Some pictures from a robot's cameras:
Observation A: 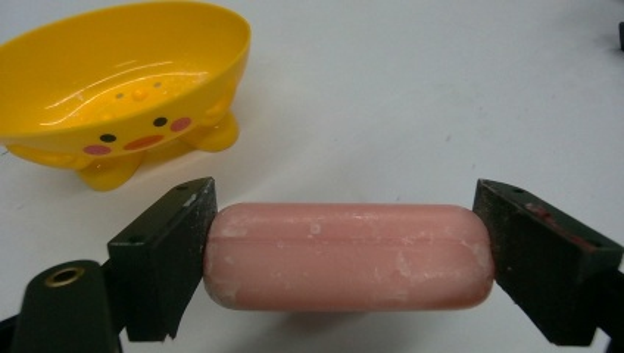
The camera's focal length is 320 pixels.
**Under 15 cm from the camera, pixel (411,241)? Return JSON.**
{"estimate": true}

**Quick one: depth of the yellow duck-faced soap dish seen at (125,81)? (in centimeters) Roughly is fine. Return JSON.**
{"estimate_cm": 17}

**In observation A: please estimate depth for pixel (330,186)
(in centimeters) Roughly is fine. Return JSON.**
{"estimate_cm": 18}

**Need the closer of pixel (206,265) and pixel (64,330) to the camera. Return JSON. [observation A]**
{"estimate": "pixel (64,330)"}

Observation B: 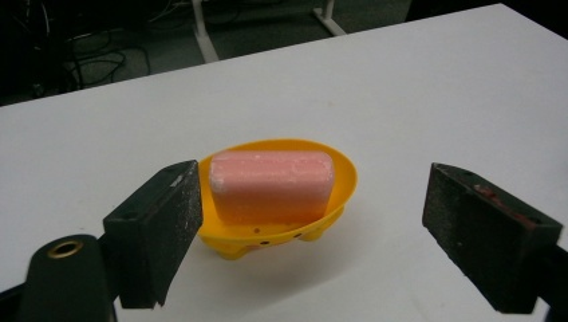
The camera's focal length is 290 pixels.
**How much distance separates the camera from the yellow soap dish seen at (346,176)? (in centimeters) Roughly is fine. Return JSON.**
{"estimate_cm": 21}

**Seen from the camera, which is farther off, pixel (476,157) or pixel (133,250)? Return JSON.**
{"estimate": "pixel (476,157)"}

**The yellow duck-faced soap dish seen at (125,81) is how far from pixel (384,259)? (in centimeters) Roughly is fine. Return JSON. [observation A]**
{"estimate_cm": 17}

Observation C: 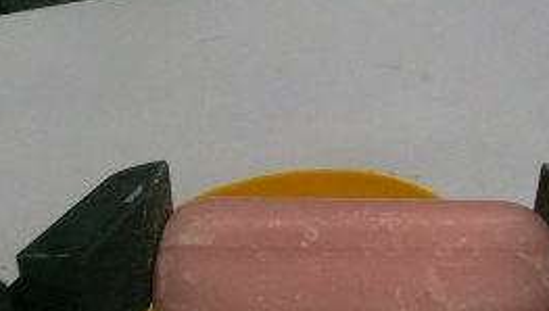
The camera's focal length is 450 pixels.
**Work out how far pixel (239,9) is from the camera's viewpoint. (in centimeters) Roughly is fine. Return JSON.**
{"estimate_cm": 30}

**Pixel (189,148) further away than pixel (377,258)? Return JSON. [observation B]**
{"estimate": true}

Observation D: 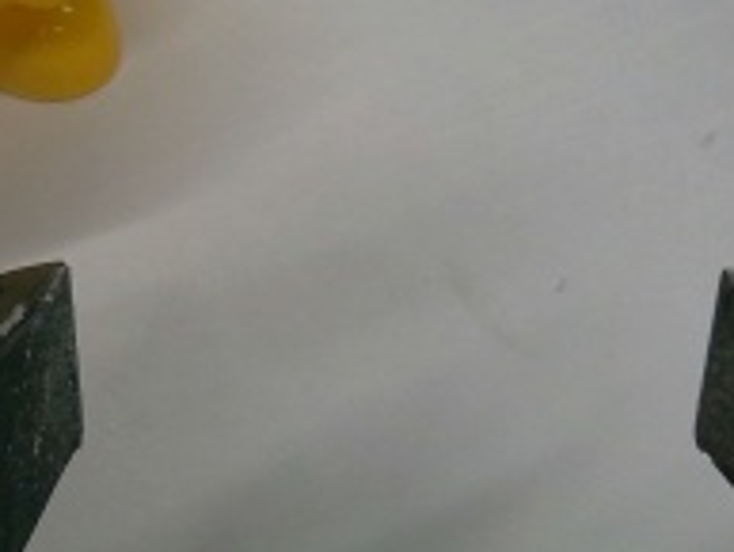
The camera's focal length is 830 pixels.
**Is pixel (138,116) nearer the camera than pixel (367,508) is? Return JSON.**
{"estimate": false}

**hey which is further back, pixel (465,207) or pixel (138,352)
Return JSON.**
{"estimate": "pixel (465,207)"}

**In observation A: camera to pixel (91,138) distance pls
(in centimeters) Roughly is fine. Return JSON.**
{"estimate_cm": 13}

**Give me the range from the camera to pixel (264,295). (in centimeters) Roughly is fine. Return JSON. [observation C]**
{"estimate_cm": 8}

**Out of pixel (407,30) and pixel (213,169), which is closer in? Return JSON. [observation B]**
{"estimate": "pixel (213,169)"}

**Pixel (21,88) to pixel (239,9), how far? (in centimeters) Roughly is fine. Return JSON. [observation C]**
{"estimate_cm": 13}

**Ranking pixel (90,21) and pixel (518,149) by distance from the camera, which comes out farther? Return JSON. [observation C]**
{"estimate": "pixel (90,21)"}

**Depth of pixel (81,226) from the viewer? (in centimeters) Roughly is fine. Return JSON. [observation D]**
{"estimate_cm": 15}

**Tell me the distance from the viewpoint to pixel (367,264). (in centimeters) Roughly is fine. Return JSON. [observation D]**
{"estimate_cm": 15}

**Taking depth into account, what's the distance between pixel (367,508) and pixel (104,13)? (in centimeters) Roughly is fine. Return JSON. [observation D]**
{"estimate_cm": 11}

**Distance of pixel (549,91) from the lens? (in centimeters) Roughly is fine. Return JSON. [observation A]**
{"estimate_cm": 22}

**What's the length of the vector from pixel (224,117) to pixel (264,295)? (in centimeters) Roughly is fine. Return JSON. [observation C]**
{"estimate_cm": 18}

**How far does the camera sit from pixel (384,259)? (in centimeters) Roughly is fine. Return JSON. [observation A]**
{"estimate_cm": 8}

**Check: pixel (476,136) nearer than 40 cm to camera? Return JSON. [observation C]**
{"estimate": true}

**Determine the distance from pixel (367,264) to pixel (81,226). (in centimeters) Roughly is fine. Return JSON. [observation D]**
{"estimate_cm": 5}

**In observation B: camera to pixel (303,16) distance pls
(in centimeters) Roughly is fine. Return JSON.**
{"estimate_cm": 189}

